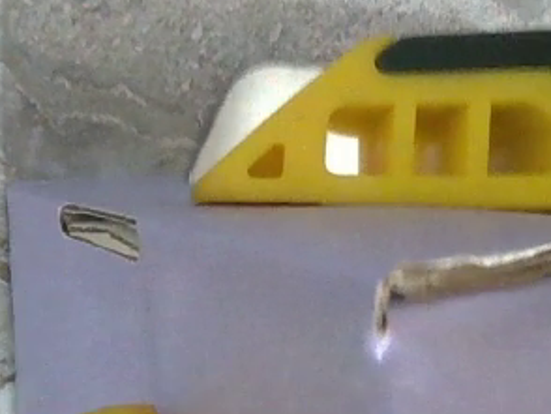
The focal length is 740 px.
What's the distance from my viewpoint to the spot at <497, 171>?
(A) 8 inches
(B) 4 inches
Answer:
B
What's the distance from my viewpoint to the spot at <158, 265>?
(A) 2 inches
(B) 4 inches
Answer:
B
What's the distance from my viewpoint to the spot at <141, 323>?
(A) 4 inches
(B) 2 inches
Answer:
A
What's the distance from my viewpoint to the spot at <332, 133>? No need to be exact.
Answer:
4 inches
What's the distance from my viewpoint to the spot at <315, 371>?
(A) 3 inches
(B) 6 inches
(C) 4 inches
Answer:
A
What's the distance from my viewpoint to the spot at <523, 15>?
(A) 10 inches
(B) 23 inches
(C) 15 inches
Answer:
A
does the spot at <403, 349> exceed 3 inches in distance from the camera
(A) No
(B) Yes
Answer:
A
